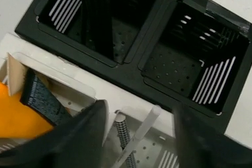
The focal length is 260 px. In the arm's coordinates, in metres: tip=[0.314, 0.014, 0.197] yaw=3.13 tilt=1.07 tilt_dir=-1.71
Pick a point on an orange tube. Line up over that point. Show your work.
Orange tube: pixel (4, 120)
Spot straight below the gripper: (127, 110)
Error right in the picture ≈ -0.092 m
Error up in the picture ≈ -0.008 m
Picture right, in the arm's axes = (cos(yaw), sin(yaw)) = (cos(3.13), sin(3.13)) = (-1.000, 0.012)
Picture up, in the arm's axes = (-sin(yaw), cos(yaw)) = (-0.012, -1.000)
Move = error right × picture right + error up × picture up = -0.092 × (-1.000, 0.012) + (-0.008) × (-0.012, -1.000) = (0.092, 0.007) m
New position = tip + move = (0.314, 0.014) + (0.092, 0.007) = (0.406, 0.021) m
Distance to move = √(0.092² + 0.007²) = 0.092 m
Lined up before the move (within 0.02 m)? 0.092 ≥ 0.02, so no
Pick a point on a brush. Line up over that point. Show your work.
Brush: pixel (43, 100)
Spot straight below the gripper: (127, 110)
Error right in the picture ≈ -0.063 m
Error up in the picture ≈ 0.007 m
Picture right, in the arm's axes = (cos(yaw), sin(yaw)) = (cos(3.13), sin(3.13)) = (-1.000, 0.012)
Picture up, in the arm's axes = (-sin(yaw), cos(yaw)) = (-0.012, -1.000)
Move = error right × picture right + error up × picture up = -0.063 × (-1.000, 0.012) + 0.007 × (-0.012, -1.000) = (0.063, -0.008) m
New position = tip + move = (0.314, 0.014) + (0.063, -0.008) = (0.377, 0.006) m
Distance to move = √(0.063² + (-0.008)²) = 0.064 m
Lined up before the move (within 0.02 m)? 0.064 ≥ 0.02, so no
